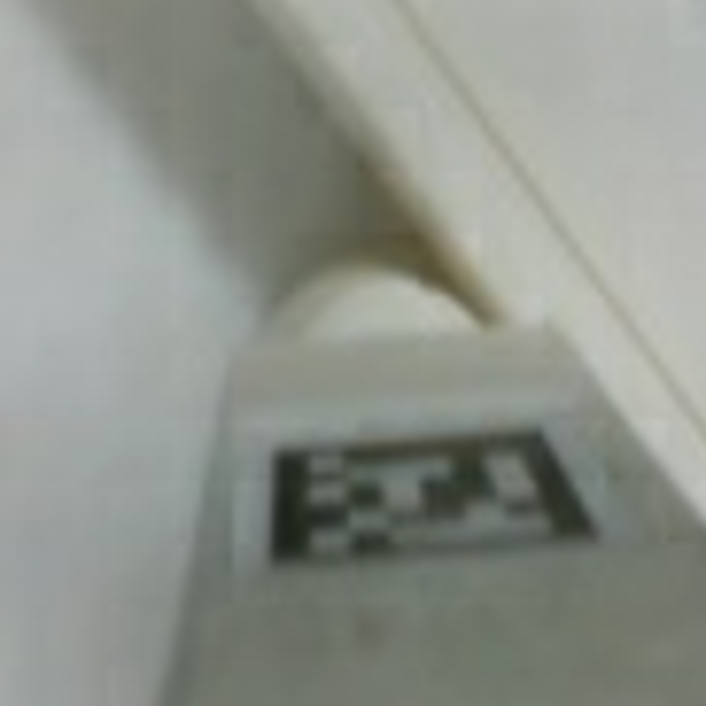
* **the surface at (89, 306) depth (from camera) (inches):** 5.7
* **distance from camera to the surface at (182, 27) (inches):** 5.7
* **nearer to lens (the surface at (151, 500) / the surface at (539, 81)):** surface at (539, 81)
* **measured depth of the surface at (135, 89) (inches):** 5.7
